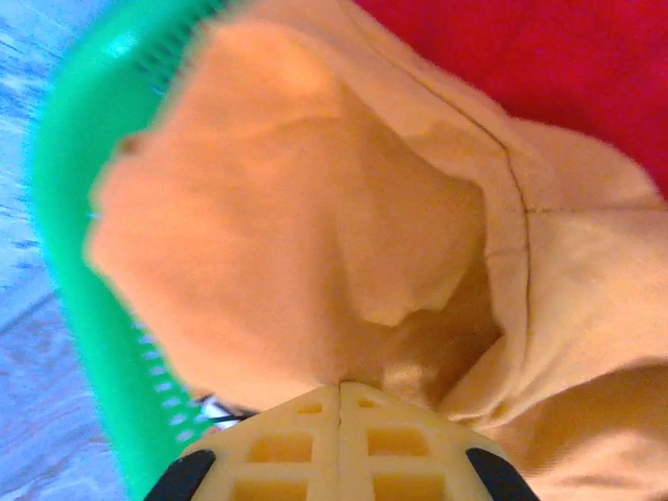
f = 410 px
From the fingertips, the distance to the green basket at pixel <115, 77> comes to eighteen centimetres.
